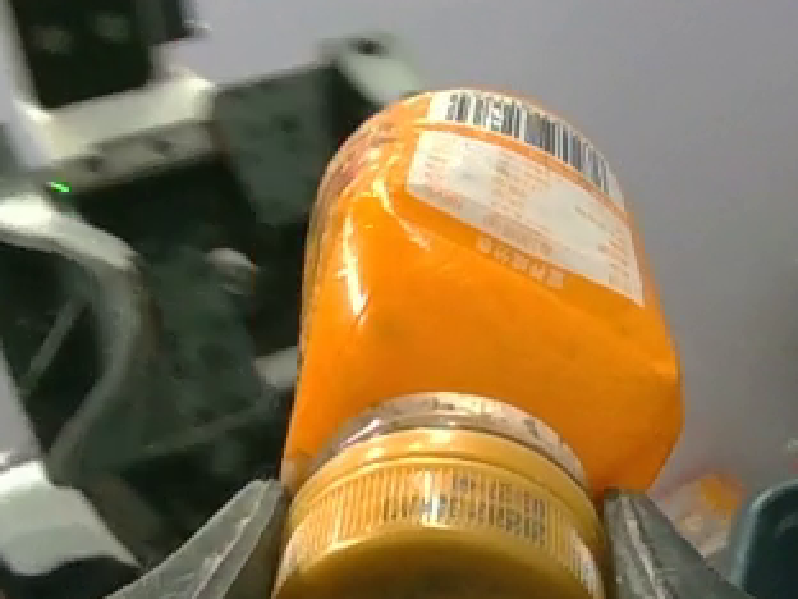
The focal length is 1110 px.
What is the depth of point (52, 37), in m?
0.324
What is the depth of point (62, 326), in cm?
26.0
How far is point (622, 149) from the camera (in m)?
0.899
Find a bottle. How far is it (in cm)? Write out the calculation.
Location: (484, 395)
Endpoints: (293, 415), (665, 456)
Apparent size = √((665 − 293)² + (456 − 415)²) = 374 px
Physical size ≈ 5.1 cm
Depth = focal length × physical size / apparent size = 1110 × 5.1 / 374 = 15.1 cm
